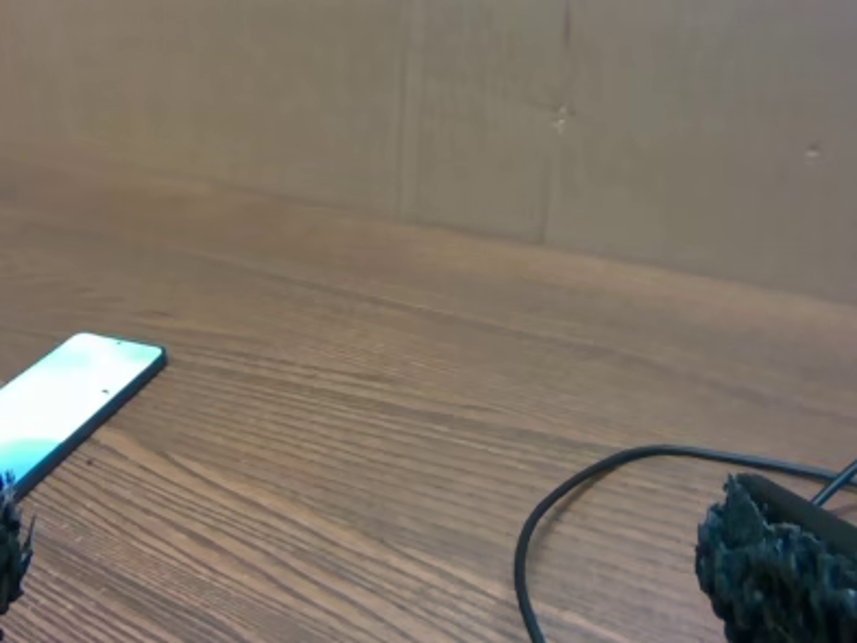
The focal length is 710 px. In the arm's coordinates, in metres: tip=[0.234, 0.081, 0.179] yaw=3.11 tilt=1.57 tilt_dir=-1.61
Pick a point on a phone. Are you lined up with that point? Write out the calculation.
Phone: pixel (27, 426)
Spot straight below the gripper: below the picture
Error right in the picture ≈ -0.198 m
Error up in the picture ≈ 0.251 m
Picture right, in the arm's axes = (cos(yaw), sin(yaw)) = (cos(3.11), sin(3.11)) = (-1.000, 0.032)
Picture up, in the arm's axes = (-sin(yaw), cos(yaw)) = (-0.032, -1.000)
Move = error right · picture right + error up · picture up = -0.198 · (-1.000, 0.032) + 0.251 · (-0.032, -1.000) = (0.190, -0.257) m
New position = tip + move = (0.234, 0.081) + (0.190, -0.257) = (0.424, -0.176) m
Length of the move = √(0.190² + (-0.257)²) = 0.320 m
Lined up (within 0.02 m)? 0.320 ≥ 0.02, so no
